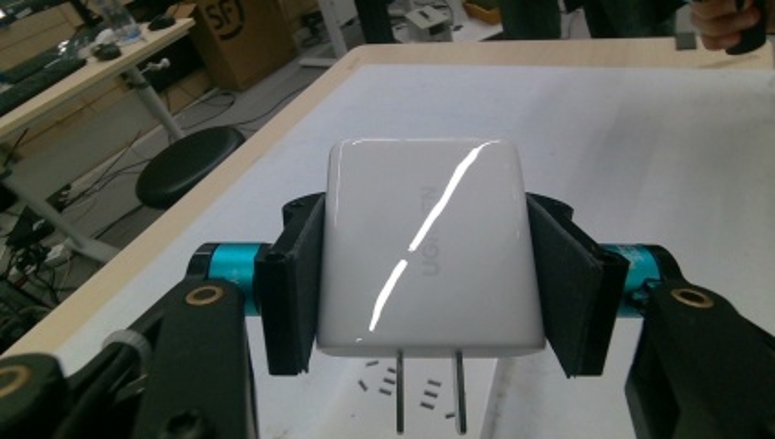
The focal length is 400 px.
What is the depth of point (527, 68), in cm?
49.8
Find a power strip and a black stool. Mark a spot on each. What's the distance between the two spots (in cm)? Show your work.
Power strip: pixel (362, 406), depth ~ 22.1 cm
Black stool: pixel (183, 163), depth ~ 103.8 cm
Gap across the image ~ 58.0 cm
Depth gap = 103.8 - 22.1 = 81.7 cm
Straight-line distance = sqrt(gap across the image**2 + depth gap**2) = sqrt(58.0**2 + 81.7**2) = 100.2 cm
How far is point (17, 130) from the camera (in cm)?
102.9
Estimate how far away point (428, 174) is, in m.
0.101
